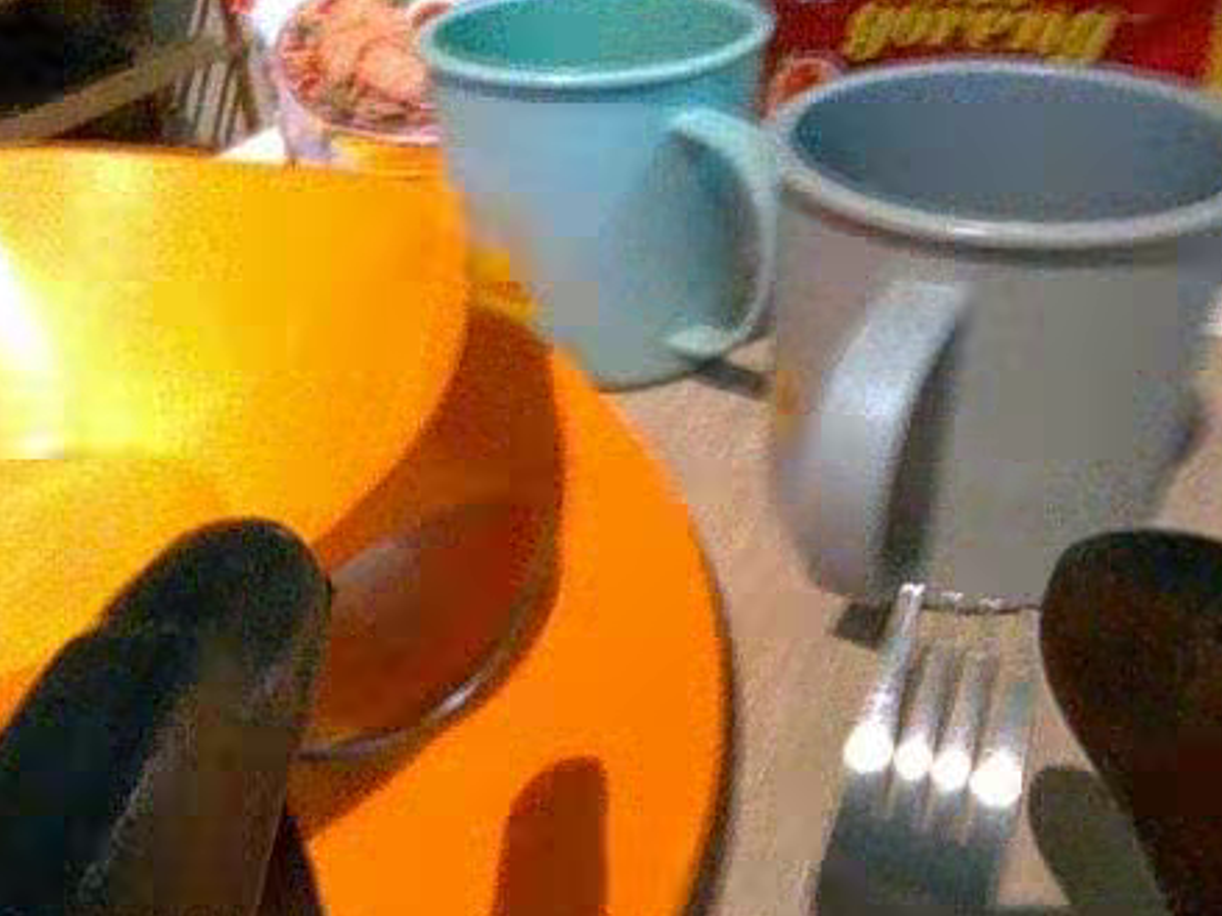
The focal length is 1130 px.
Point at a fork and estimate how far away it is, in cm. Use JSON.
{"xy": [942, 733], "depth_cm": 17.6}
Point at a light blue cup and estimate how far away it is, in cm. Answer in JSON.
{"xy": [608, 157], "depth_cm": 23.2}
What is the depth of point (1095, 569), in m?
0.09
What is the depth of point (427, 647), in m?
0.18
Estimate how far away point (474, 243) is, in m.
0.26
